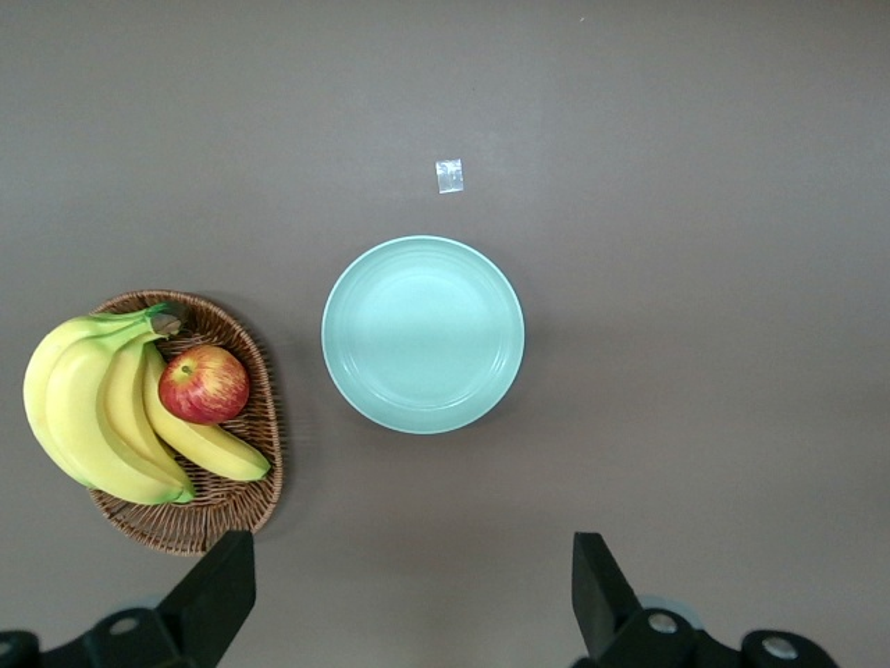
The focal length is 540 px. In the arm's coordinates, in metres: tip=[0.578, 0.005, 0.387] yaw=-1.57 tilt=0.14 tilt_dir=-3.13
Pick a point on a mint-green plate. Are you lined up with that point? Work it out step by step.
Mint-green plate: pixel (422, 323)
Spot straight below the gripper: (438, 315)
Gap right in the image: about -0.016 m
Gap up in the image: about -0.008 m
Image right, in the arm's axes = (cos(yaw), sin(yaw)) = (cos(-1.57), sin(-1.57)) = (0.001, -1.000)
Image up, in the arm's axes = (-sin(yaw), cos(yaw)) = (1.000, 0.001)
Move = gap right * image right + gap up * image up = -0.016 * (0.001, -1.000) + (-0.008) * (1.000, 0.001) = (-0.008, 0.016) m
New position = tip + move = (0.578, 0.005) + (-0.008, 0.016) = (0.570, 0.021) m
Length of the move = sqrt((-0.008)^2 + 0.016^2) = 0.018 m
Lined up (within 0.02 m)? 0.018 < 0.02, so yes
